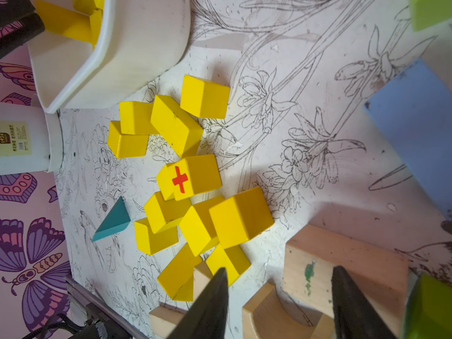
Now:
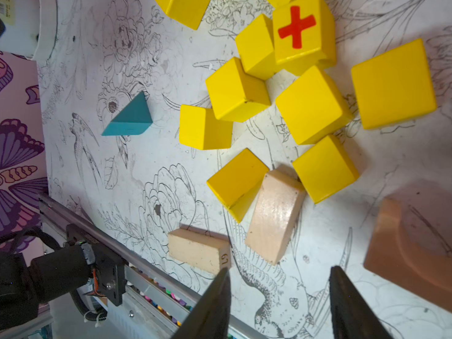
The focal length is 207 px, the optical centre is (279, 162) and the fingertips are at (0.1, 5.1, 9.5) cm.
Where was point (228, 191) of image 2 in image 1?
[171, 284]
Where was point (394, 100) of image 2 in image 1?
[231, 232]
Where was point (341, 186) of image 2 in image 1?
[236, 276]
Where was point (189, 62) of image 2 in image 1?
[144, 177]
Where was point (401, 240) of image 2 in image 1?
[255, 327]
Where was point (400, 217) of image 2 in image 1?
[253, 309]
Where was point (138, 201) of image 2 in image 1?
[130, 283]
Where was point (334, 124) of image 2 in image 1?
[209, 244]
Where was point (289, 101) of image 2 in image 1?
[185, 227]
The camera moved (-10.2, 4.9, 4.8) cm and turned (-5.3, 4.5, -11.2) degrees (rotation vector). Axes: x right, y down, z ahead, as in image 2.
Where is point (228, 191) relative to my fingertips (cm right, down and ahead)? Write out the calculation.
In image 1: (171, 284)
Lens distortion: small
Corrected for the turn = (171, 284) rotated by (5.3, -4.5, 11.2) degrees = (135, 240)
Shift in x = 135 - 228 = -93 px
Pixels from centre = 135 - 279 = -144 px
Depth = (focal length · move right - pixels from centre · move ahead) / shift = (207 · (-10.2) - (-144) · 4.8) / (-93) = (-2111.4 - (-691.2)) / (-93) = -1420.2 / (-93) = 15.3 cm
Right of the camera ≈ -3.7 cm
Down from the camera ≈ 2.0 cm
Offset = (right, down, depth) - fingertips = (-3.7, 2.0, 15.3) - (0.1, 5.1, 9.5) = (-3.8, -3.1, 5.8) cm
Would the fingertips close on that exact spot? no
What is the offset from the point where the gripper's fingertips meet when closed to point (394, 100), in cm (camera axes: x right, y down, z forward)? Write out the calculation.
In image 1: (231, 232)
Lens distortion: small
Corrected for the turn = (231, 232) rotated by (5.3, -4.5, 11.2) degrees = (204, 201)
Shift in x = 204 - 394 = -190 px
Pixels from centre = 204 - 279 = -75 px
Depth = (focal length · move right - pixels from centre · move ahead) / shift = (207 · (-10.2) - (-75) · 4.8) / (-190) = (-2111.4 - (-360)) / (-190) = -1751.4 / (-190) = 9.2 cm
Right of the camera ≈ 5.1 cm
Down from the camera ≈ -2.6 cm
Offset = (right, down, depth) - fingertips = (5.1, -2.6, 9.2) - (0.1, 5.1, 9.5) = (5.0, -7.7, -0.3) cm
Would the fingertips close on that exact spot? no
